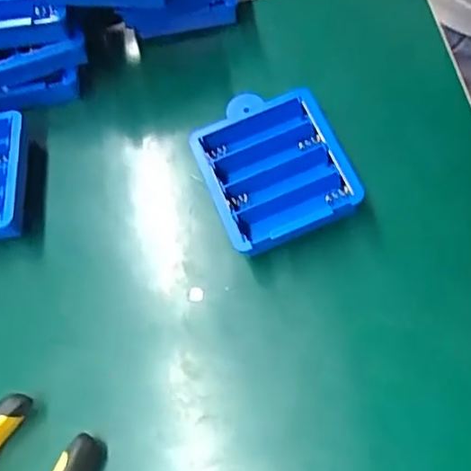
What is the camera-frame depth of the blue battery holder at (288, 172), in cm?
26.3
